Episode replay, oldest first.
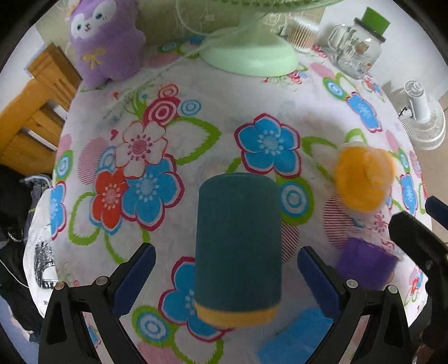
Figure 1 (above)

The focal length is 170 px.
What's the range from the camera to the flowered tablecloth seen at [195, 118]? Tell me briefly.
The flowered tablecloth seen at [195, 118] sits about 7.6 inches away.

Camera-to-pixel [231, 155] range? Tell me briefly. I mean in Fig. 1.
Around 7.0 inches.

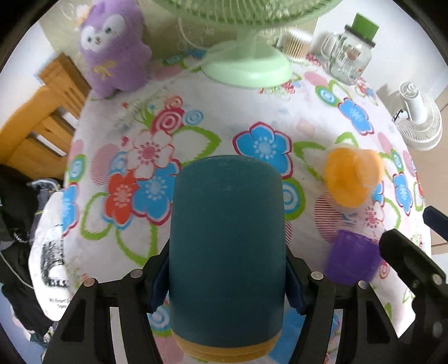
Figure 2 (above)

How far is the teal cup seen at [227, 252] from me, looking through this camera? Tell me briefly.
It's roughly 2.7 inches from the lens.

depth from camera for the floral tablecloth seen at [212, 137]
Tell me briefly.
8.5 inches or so.

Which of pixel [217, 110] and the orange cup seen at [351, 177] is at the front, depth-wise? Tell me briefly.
Closer: the orange cup seen at [351, 177]

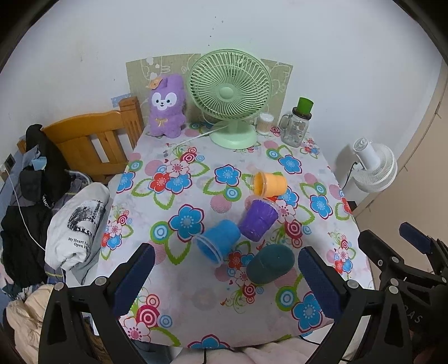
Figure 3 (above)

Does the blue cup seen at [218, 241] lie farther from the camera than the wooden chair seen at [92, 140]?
no

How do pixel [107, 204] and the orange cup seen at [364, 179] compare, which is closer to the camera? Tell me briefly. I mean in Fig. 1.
It's the orange cup seen at [364, 179].

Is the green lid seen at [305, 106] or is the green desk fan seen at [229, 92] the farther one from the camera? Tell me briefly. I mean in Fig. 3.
The green lid is more distant.

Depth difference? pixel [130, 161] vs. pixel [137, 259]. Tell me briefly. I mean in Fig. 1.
Pixel [130, 161] is farther by 3.6 inches.

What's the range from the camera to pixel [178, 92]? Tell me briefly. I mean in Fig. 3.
Maybe 20.2 inches.

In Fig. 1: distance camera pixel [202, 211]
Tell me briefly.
Around 4.9 inches.

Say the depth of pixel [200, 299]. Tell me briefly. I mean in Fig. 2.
Roughly 2.5 inches from the viewpoint.

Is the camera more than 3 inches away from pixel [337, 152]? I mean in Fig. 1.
yes

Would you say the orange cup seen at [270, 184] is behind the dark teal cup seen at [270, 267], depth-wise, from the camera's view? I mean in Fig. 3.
yes

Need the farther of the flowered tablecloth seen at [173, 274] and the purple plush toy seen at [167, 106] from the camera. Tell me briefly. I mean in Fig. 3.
Probably the purple plush toy.

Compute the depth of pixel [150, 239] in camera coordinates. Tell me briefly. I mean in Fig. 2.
6.8 inches, roughly.

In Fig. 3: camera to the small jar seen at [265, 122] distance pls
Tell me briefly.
Maybe 23.7 inches.

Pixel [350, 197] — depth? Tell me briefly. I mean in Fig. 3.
Depth: 48.9 inches.

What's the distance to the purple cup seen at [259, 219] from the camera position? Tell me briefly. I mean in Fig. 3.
Close to 13.5 inches.

